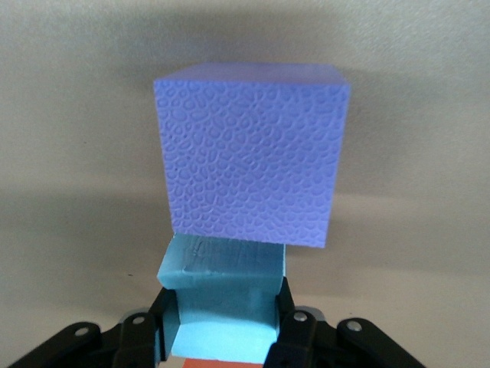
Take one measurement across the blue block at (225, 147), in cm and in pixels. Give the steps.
Physical span: about 6.1 cm
Edge pixels: (161, 142), (338, 157)
Span in pixels = sqrt((338 - 161)^2 + (157 - 142)^2) = 178 px
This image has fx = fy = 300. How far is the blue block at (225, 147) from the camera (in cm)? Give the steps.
Depth = focal length * physical span / span in pixels = 300 * 6.1 / 178 = 10.3 cm
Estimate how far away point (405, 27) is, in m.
0.132
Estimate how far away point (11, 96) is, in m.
0.180
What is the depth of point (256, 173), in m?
0.105
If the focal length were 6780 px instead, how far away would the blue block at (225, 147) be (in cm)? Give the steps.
Depth = focal length * physical span / span in pixels = 6780 * 6.1 / 178 = 232.3 cm
